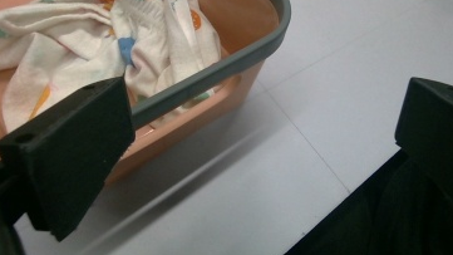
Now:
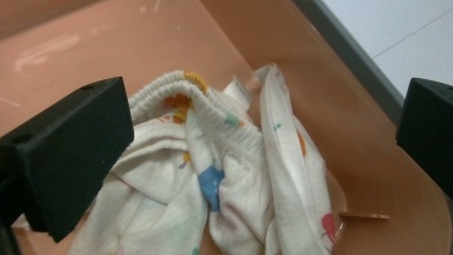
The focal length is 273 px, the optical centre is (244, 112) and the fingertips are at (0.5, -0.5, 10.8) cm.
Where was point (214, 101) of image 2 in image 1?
out of view
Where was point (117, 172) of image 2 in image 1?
[54, 35]
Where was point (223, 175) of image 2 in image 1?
[136, 38]
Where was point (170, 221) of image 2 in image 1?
[93, 66]
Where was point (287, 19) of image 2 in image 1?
out of view
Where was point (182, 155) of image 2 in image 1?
[108, 29]
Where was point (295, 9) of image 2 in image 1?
out of view
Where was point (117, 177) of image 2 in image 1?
[53, 39]
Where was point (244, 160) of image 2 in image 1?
[152, 26]
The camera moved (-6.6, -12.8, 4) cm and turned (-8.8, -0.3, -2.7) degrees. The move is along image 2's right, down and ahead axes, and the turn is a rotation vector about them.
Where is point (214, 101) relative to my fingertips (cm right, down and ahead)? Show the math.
Match in image 1: out of view, so can't triangulate
Depth by eye: about 15.1 cm
Right of the camera = (x - centre x) * depth / focal length = (214 - 244) * 15.1 / 273 = -1.7 cm
Down from the camera = (y - centre y) * depth / focal length = (101 - 112) * 15.1 / 273 = -0.6 cm
Offset = (right, down, depth) - fingertips = (-1.7, -0.6, 15.1) - (0.5, -0.5, 10.8) = (-2.2, -0.1, 4.3) cm
Is that point where the fingertips would close? no
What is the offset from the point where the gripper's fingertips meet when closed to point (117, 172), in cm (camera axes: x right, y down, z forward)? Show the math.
Match in image 1: (54, 35)
Lens distortion: small
Without the rotation = (54, 35) rotated by (8.8, 0.3, 2.7) degrees = (50, -22)
Parallax in y = -22 - 172 = -194 px
Pixels from centre = -22 - 112 = -134 px
Depth = (focal length * move down - pixels from centre * move ahead) / parallax = (273 * (-12.8) - (-134) * 4) / (-194) = (-3494.4 - (-536)) / (-194) = -2958.4 / (-194) = 15.2 cm
Right of the camera = (x - centre x) * depth / focal length = (117 - 244) * 15.2 / 273 = -7.1 cm
Down from the camera = (y - centre y) * depth / focal length = (172 - 112) * 15.2 / 273 = 3.3 cm
Offset = (right, down, depth) - fingertips = (-7.1, 3.3, 15.2) - (0.5, -0.5, 10.8) = (-7.6, 3.8, 4.4) cm
Is that point where the fingertips would close? no
